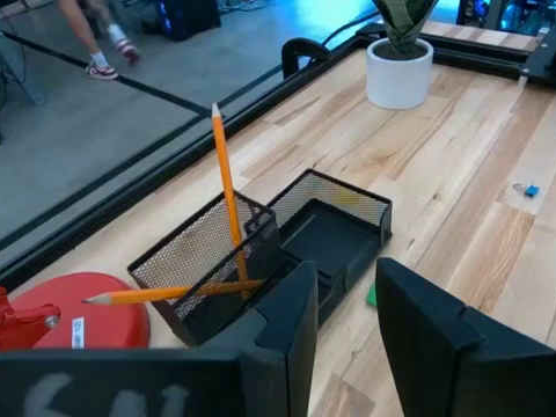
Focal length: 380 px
<question>How far does the arm still need to advance before the fingertips are even with the organizer seen at 278,250 in centimetres? Use a full sentence.</question>
<answer>The along-axis distance from the fingertips to the organizer seen at 278,250 works out to 19.7 centimetres.</answer>
<question>Should the jaws be shifted right to match up with the organizer seen at 278,250? (Y/N)</question>
<answer>N</answer>
